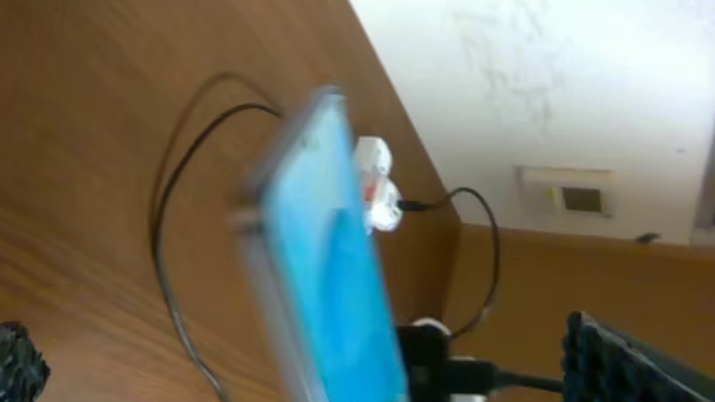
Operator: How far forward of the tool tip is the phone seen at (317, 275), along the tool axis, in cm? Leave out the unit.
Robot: 2.8
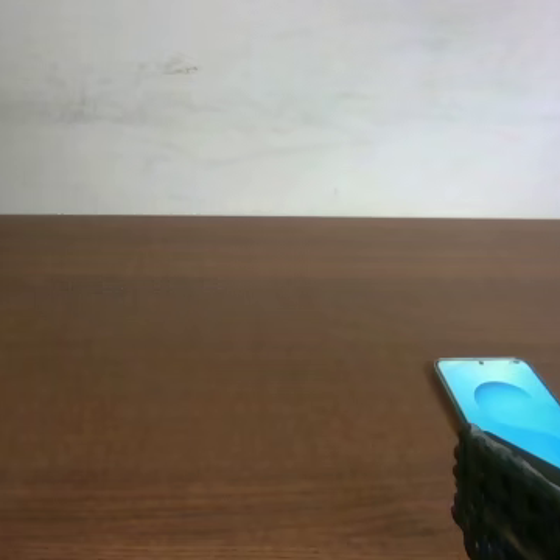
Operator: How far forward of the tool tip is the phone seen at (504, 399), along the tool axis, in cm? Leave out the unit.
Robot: 19.9
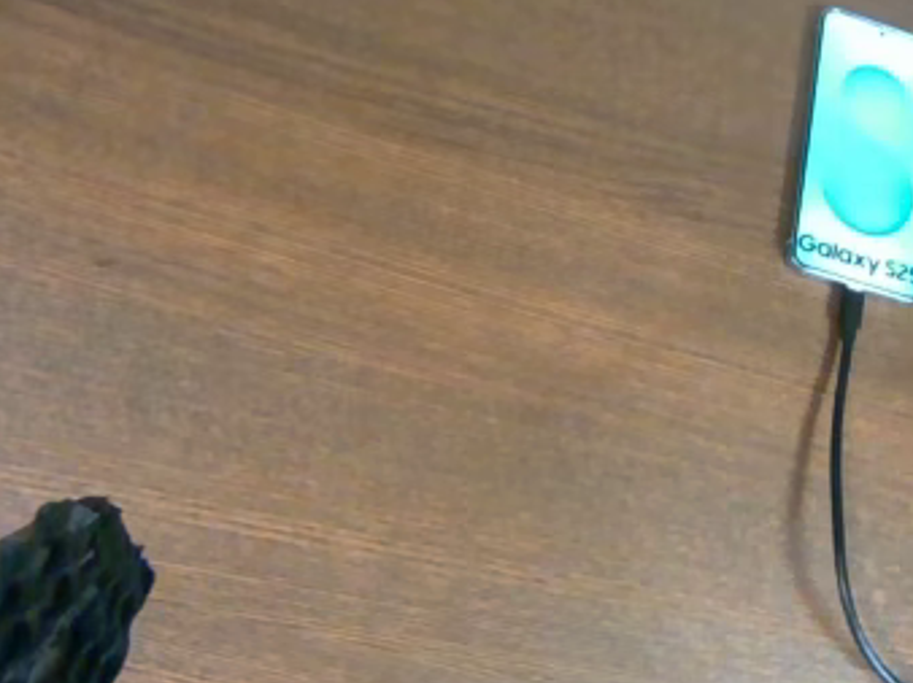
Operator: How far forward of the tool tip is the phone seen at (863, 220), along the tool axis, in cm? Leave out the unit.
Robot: 30.9
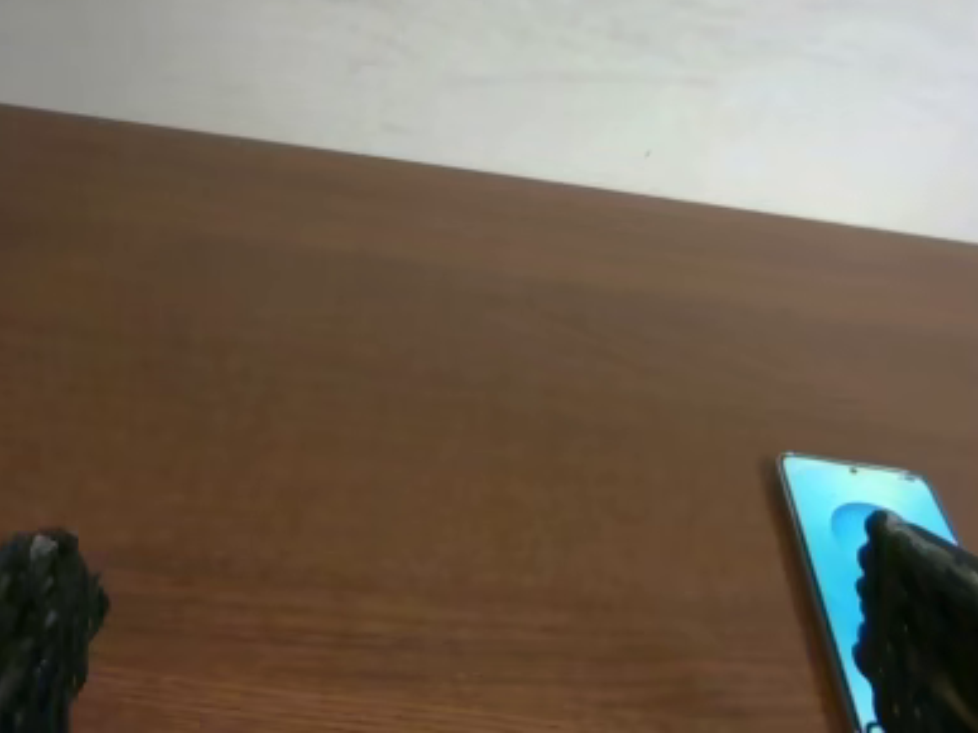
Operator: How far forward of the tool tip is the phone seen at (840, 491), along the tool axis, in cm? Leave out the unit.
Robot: 21.1
